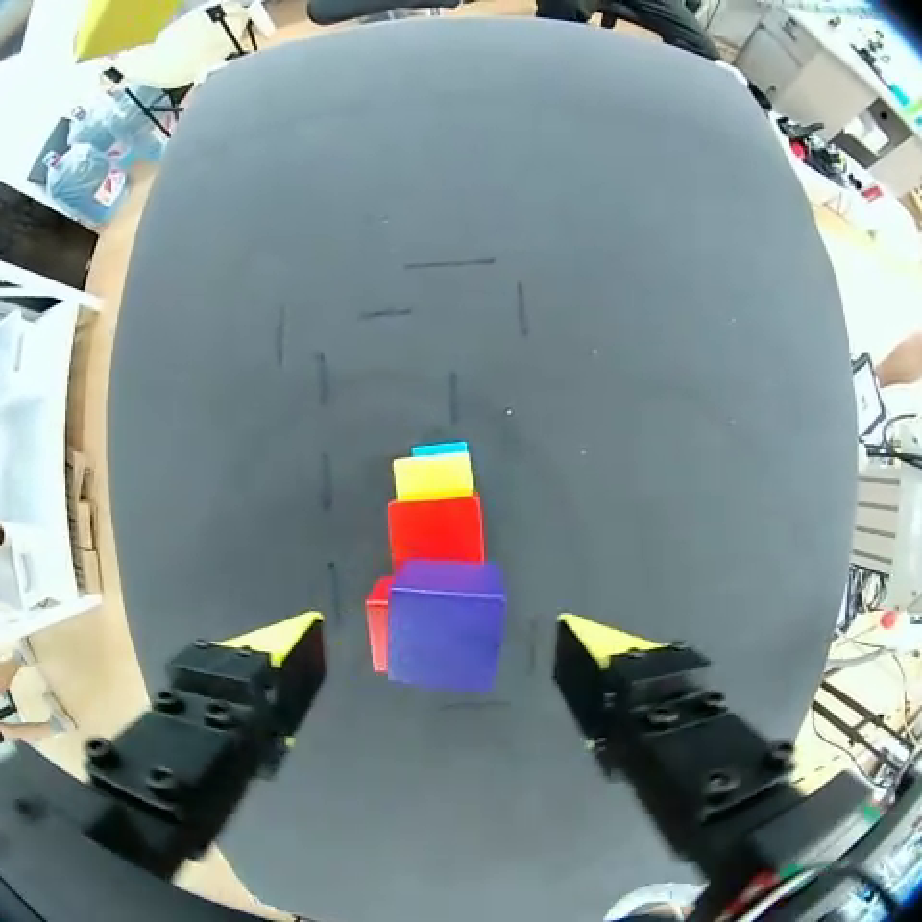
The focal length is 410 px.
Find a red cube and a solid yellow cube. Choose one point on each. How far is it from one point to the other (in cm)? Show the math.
Red cube: at (429, 529), depth ≈ 13.1 cm
Solid yellow cube: at (429, 475), depth ≈ 16.0 cm
Offset in the image plane ≈ 1.7 cm
Depth offset = 16.0 − 13.1 = 2.9 cm
Total distance = √(offset in the image plane² + depth offset²) = √(1.7² + 2.9²) = 3.4 cm
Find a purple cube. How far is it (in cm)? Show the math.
Position in the image: (446, 606)
Edge pixels: (388, 626), (504, 626)
Size in the image = 504 − 388 = 116 px
True size ≈ 2.9 cm
Distance from the camera = focal length × true size / size in the image = 410 × 2.9 / 116 = 10.2 cm
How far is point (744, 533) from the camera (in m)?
0.235
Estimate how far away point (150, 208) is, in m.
0.258
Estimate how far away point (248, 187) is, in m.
0.252
